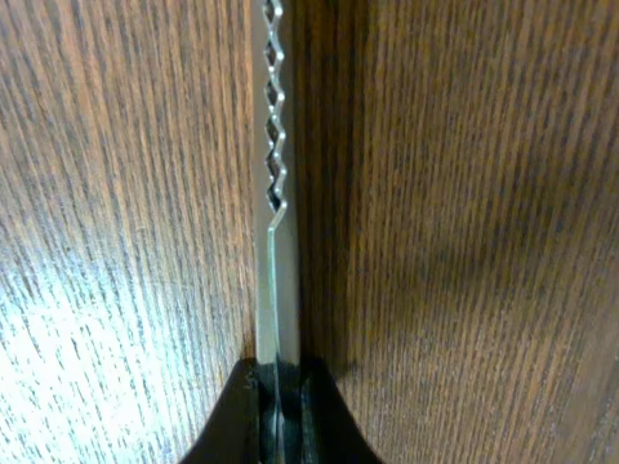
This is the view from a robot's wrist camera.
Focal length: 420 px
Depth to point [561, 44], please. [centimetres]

7.0 cm

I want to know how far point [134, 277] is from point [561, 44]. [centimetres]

8.8 cm

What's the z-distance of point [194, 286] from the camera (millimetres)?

85 mm

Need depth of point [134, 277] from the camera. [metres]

0.083 m

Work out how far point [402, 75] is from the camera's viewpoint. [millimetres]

71 mm

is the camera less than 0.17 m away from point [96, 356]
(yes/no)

Yes

